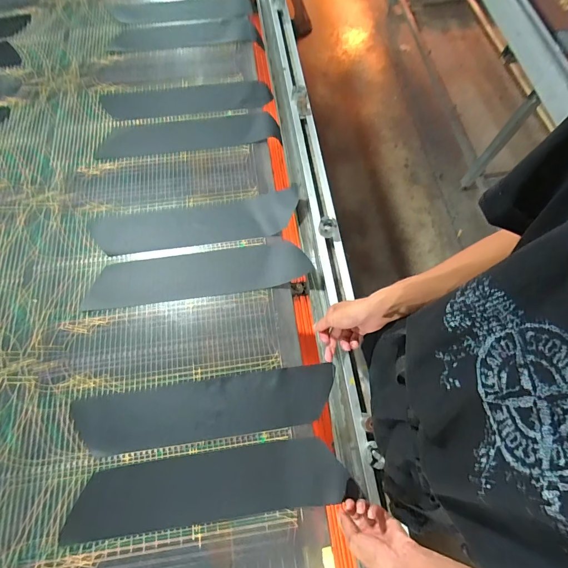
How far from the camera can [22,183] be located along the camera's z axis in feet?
2.542

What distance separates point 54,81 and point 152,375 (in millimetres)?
876

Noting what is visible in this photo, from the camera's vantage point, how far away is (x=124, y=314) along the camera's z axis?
2.153 feet

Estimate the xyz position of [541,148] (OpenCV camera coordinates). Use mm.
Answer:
(228, -121, 287)

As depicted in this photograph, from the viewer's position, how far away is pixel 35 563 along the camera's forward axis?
0.515 metres

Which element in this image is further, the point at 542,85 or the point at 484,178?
the point at 484,178

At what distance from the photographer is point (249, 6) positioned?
1.060 m

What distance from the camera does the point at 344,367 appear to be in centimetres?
59.7

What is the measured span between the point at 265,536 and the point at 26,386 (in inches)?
20.11

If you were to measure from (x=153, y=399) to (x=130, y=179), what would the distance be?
0.513 meters

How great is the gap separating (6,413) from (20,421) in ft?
0.103

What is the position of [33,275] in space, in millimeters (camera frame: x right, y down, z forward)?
(-538, -17, 693)

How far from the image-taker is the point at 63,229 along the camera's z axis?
28.75 inches

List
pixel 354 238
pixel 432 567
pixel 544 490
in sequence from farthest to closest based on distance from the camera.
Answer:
pixel 354 238, pixel 432 567, pixel 544 490

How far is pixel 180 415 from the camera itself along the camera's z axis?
586mm

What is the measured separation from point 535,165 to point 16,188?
995 millimetres

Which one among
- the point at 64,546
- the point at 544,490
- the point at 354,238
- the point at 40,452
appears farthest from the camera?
the point at 354,238

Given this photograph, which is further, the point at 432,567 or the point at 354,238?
the point at 354,238

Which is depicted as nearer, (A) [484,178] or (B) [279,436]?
(B) [279,436]

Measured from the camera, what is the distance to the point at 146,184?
0.771m

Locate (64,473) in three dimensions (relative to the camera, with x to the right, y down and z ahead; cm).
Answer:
(-38.1, 32.9, 55.9)

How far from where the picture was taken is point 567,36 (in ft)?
3.302

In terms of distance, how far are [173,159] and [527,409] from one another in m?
0.828
